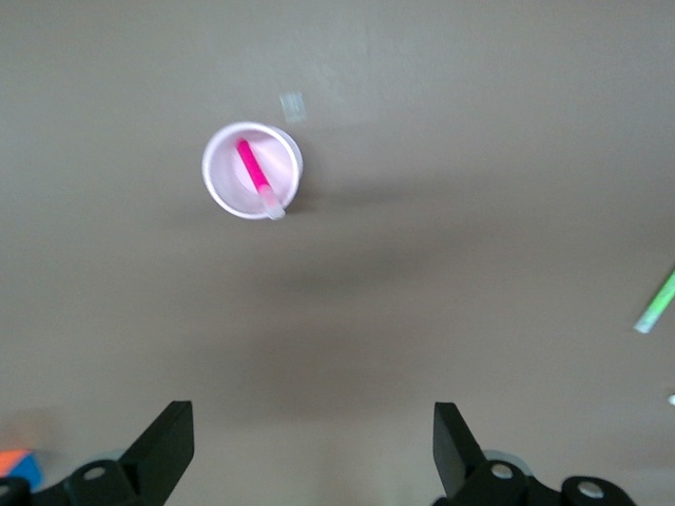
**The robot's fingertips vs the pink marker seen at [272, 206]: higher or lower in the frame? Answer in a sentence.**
In the frame, the robot's fingertips appear lower than the pink marker seen at [272, 206].

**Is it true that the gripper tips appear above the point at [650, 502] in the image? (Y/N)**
Y.

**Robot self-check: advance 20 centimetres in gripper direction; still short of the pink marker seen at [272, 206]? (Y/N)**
Y

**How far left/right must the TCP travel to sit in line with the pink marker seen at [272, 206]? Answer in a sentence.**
Centering the tool tip on the pink marker seen at [272, 206] calls for a sideways translation of 5.6 centimetres to the left.

